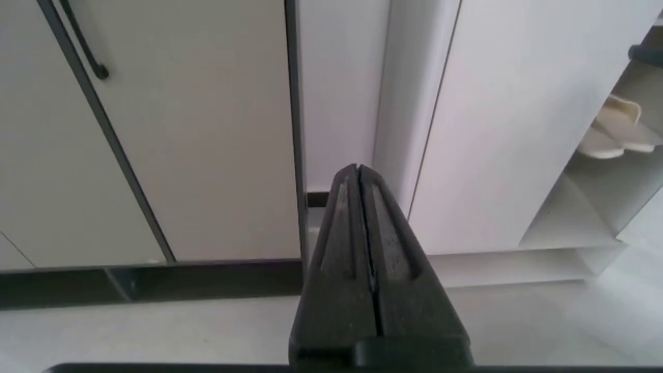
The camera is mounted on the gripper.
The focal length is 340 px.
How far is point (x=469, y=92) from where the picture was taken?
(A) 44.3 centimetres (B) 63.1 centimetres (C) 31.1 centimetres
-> A
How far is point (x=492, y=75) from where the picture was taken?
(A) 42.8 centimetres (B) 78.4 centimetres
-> A
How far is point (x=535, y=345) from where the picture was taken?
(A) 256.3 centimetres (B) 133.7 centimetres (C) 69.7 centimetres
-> C
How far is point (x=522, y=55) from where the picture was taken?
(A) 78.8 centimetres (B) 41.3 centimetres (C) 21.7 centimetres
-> B
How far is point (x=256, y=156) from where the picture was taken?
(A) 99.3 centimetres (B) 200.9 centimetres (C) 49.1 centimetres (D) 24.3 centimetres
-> C
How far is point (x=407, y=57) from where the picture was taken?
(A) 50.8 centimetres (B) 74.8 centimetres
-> A
